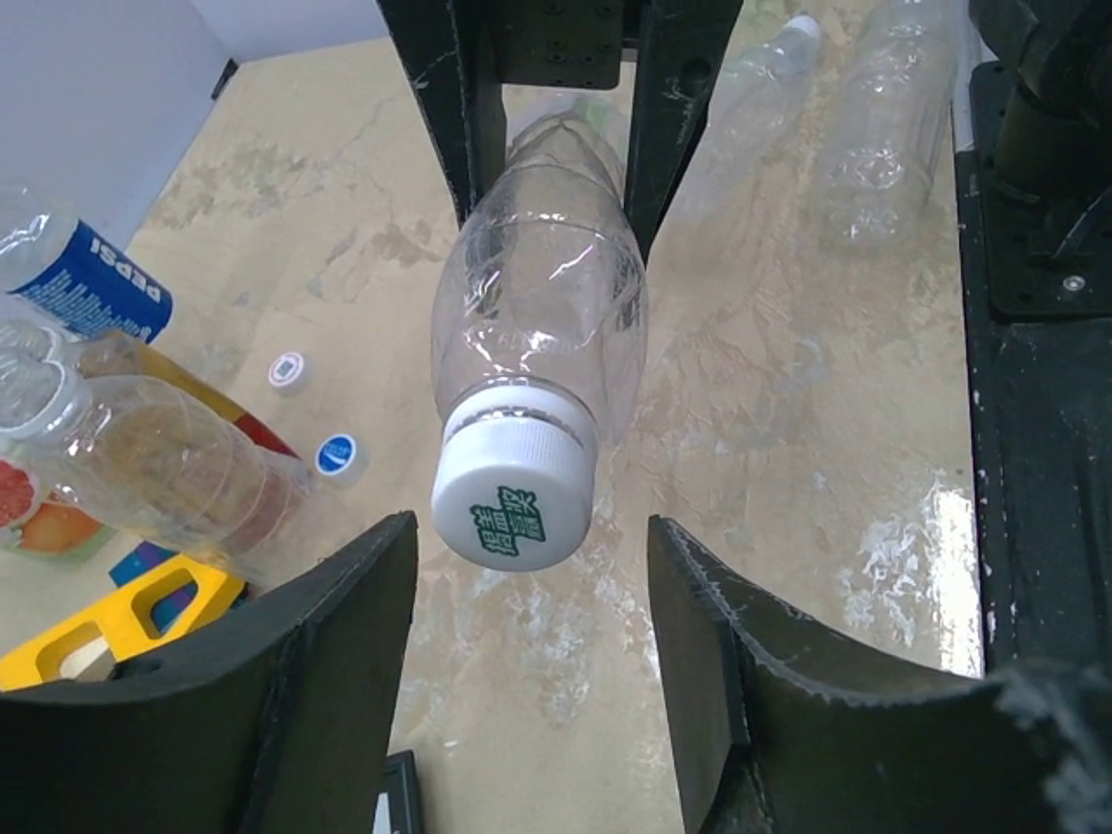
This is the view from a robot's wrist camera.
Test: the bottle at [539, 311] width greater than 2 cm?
Yes.

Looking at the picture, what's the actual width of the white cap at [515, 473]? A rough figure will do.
Around 3 cm, I'd say.

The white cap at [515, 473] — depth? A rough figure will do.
It's 12 cm away.

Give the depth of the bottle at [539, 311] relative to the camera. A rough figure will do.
Roughly 14 cm from the viewpoint.

